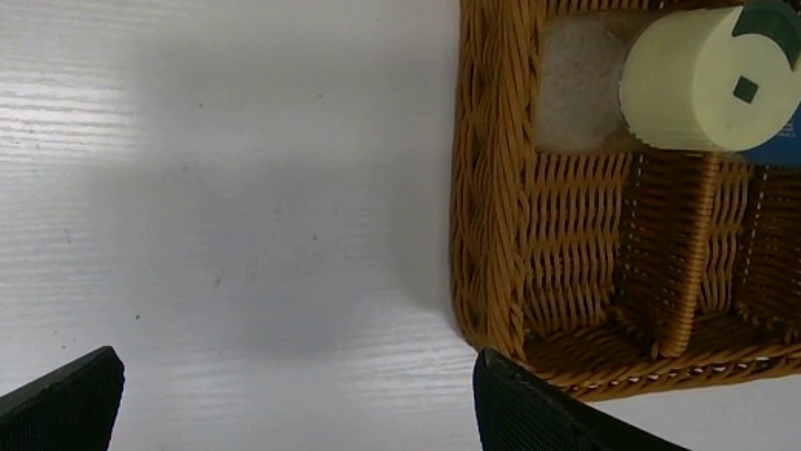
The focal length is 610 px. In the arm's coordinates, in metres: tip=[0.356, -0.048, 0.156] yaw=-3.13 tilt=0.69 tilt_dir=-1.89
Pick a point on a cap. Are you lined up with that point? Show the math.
Cap: at (713, 81)
Spot straight below the gripper: (227, 255)
Gap right in the picture ~ 0.141 m
Gap up in the picture ~ 0.071 m
Picture right, in the arm's axes = (cos(yaw), sin(yaw)) = (cos(-3.13), sin(-3.13)) = (-1.000, -0.012)
Picture up, in the arm's axes = (-sin(yaw), cos(yaw)) = (0.012, -1.000)
Move = gap right * picture right + gap up * picture up = 0.141 * (-1.000, -0.012) + 0.071 * (0.012, -1.000) = (-0.140, -0.073) m
Goal = tip + move = (0.356, -0.048) + (-0.140, -0.073) = (0.216, -0.121) m
Length of the move = sqrt((-0.140)**2 + (-0.073)**2) = 0.158 m
Lined up (within 0.02 m)? 0.158 >= 0.02, so no
